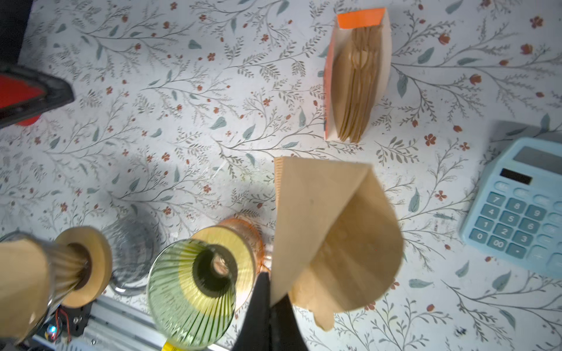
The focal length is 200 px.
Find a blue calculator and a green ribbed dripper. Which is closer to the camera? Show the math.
Blue calculator: pixel (502, 227), depth: about 25.9 cm
Green ribbed dripper: pixel (192, 295), depth: about 23.4 cm
Compare the depths: 23.4 < 25.9
Closer: green ribbed dripper
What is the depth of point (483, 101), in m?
0.29
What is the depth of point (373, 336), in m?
0.29
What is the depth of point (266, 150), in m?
0.34
